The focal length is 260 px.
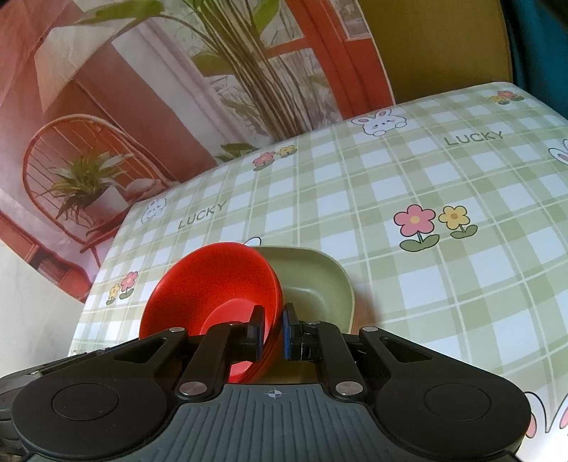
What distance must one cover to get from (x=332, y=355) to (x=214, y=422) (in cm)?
4.0

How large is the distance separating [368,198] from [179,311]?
9.15 inches

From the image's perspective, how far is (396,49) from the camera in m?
0.370

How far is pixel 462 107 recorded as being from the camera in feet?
1.030

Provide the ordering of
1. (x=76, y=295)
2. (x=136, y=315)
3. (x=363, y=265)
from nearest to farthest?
(x=363, y=265)
(x=136, y=315)
(x=76, y=295)

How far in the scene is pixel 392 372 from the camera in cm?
5.9

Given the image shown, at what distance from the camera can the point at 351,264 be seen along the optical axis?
9.83 inches

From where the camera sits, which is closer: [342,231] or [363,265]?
[363,265]

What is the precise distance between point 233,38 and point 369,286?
443mm

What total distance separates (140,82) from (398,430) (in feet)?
1.921

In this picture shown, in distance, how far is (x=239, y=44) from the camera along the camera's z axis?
14.38 inches

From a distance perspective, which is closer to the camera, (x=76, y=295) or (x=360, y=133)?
(x=360, y=133)

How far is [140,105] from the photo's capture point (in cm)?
44.7

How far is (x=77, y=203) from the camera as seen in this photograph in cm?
62.0

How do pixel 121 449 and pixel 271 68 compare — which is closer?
pixel 121 449

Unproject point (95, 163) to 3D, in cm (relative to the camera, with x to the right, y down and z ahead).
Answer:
(-44.3, -21.1, 53.8)

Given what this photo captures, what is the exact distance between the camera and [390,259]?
0.762 feet

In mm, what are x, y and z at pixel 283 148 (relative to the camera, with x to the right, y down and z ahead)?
(20, -179, 462)

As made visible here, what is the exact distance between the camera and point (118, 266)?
0.481 metres

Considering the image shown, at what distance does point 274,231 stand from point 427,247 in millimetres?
181

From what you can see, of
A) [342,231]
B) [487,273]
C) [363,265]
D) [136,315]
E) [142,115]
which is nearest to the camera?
[487,273]

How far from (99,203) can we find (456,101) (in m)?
0.882

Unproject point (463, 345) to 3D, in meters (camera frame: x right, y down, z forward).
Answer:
(0.144, 0.074, 0.154)
